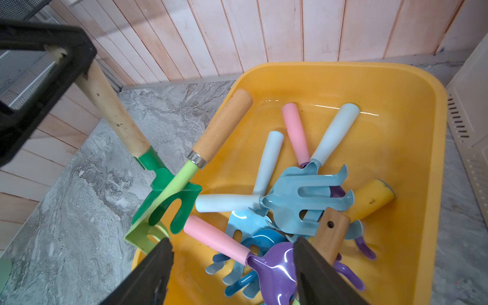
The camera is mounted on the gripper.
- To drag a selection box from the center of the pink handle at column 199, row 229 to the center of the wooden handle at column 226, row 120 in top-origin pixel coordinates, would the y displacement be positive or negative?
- negative
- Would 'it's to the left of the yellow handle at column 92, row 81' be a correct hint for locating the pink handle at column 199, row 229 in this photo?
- no
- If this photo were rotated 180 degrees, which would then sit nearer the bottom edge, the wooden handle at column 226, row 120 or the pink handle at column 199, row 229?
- the wooden handle
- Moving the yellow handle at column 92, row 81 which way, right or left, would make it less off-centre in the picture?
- right
